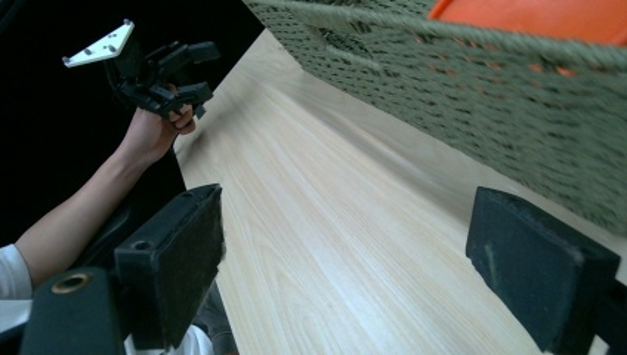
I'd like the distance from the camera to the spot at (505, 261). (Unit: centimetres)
It's 8.3 centimetres away.
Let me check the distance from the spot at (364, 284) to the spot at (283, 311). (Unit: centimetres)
About 8.1 centimetres apart.
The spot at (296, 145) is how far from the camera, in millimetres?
It's about 371 millimetres away.
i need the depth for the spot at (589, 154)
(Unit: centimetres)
The spot at (589, 154) sits about 12.5 centimetres away.
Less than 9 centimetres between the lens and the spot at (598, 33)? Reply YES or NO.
NO
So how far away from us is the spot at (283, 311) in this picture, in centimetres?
27.2 centimetres, roughly.
